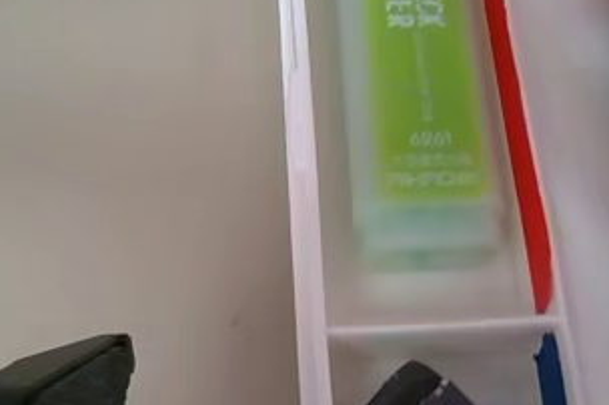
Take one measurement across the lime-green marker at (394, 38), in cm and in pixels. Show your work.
True size ≈ 2.5 cm
Edge pixels: (338, 42), (484, 32)
Size in the image = √((484 - 338)² + (42 - 32)²) = 146 px
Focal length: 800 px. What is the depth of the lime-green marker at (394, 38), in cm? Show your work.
Depth = focal length × true size / size in the image = 800 × 2.5 / 146 = 13.7 cm
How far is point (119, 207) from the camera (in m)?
0.127
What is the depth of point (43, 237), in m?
0.125
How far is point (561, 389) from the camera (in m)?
0.115
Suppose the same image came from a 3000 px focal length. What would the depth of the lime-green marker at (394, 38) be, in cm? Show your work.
Depth = focal length × true size / size in the image = 3000 × 2.5 / 146 = 51.4 cm
